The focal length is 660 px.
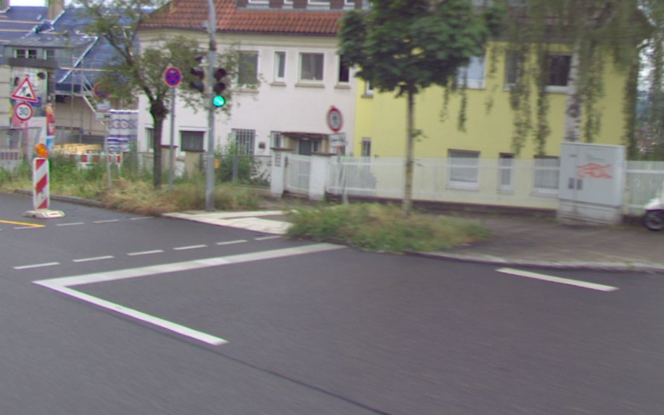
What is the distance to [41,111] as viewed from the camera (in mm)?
23647

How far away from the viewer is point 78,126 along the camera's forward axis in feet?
134

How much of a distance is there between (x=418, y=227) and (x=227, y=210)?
250 inches

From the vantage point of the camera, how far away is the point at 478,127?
762 inches

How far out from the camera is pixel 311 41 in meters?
24.5

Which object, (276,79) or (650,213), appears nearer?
(650,213)

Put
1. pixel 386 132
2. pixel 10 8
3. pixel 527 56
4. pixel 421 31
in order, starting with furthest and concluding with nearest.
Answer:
pixel 10 8, pixel 386 132, pixel 527 56, pixel 421 31

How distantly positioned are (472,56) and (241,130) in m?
17.8

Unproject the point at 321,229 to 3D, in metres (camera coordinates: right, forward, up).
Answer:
(-0.15, 10.82, -0.34)

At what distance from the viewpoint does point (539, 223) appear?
12206 mm

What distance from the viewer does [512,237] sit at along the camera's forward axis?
1048 cm

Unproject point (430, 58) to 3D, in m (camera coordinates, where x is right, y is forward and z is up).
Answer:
(1.43, 9.35, 2.09)

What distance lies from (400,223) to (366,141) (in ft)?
47.5

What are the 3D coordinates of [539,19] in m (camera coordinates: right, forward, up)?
(3.74, 11.40, 3.28)

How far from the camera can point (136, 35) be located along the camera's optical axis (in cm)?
1496

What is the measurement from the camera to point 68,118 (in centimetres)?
4116

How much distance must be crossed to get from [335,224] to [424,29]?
3.34m

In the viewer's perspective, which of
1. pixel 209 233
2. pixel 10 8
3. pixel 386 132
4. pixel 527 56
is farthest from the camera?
pixel 10 8

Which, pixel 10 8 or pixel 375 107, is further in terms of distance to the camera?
pixel 10 8

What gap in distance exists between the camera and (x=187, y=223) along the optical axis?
44.1 feet

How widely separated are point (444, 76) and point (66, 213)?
982 centimetres

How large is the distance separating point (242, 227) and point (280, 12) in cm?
1521
